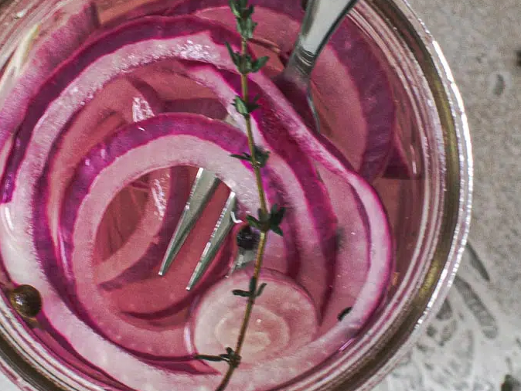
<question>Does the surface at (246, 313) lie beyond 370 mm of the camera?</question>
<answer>No.</answer>
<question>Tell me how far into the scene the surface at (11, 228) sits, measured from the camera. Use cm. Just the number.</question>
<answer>30.2</answer>
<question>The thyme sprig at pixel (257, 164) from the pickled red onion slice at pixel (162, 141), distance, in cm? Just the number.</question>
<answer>2.4</answer>
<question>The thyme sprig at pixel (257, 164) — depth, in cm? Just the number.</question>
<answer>27.7</answer>
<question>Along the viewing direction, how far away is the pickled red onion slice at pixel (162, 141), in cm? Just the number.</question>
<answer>29.5</answer>
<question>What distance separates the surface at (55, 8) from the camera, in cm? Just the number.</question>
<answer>31.3</answer>
